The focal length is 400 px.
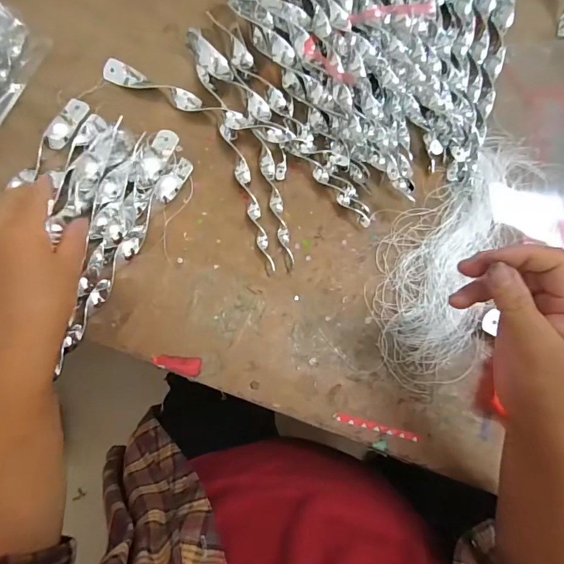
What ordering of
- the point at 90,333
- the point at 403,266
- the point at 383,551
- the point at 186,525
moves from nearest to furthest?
1. the point at 186,525
2. the point at 383,551
3. the point at 90,333
4. the point at 403,266

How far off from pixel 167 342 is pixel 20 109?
0.996 feet

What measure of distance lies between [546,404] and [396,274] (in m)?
0.194

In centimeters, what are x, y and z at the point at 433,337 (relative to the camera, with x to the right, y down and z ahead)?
(15.2, 5.7, 41.9)

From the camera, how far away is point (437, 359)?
1.368 feet

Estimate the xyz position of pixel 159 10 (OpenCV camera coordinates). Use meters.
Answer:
(-0.150, -0.329, 0.492)

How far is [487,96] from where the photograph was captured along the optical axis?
0.493 meters

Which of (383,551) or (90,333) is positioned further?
(90,333)

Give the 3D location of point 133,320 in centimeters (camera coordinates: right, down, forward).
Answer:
(-14.9, 3.9, 39.4)

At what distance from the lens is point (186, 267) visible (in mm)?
415

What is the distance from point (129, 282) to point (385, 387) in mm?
278

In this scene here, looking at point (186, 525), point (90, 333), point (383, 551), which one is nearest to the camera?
point (186, 525)

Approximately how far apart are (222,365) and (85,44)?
1.336 ft

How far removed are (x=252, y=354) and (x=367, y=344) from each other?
0.387 feet

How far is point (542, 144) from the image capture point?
49.5 cm

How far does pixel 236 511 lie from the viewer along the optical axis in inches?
12.69

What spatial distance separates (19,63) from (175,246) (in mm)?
275

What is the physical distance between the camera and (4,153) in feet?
1.385

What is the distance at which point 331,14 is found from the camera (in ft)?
1.445

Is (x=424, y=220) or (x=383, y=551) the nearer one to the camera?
(x=383, y=551)

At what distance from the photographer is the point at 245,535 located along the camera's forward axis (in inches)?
11.67

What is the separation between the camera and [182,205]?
43.2 centimetres

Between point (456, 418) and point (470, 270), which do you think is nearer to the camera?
point (470, 270)
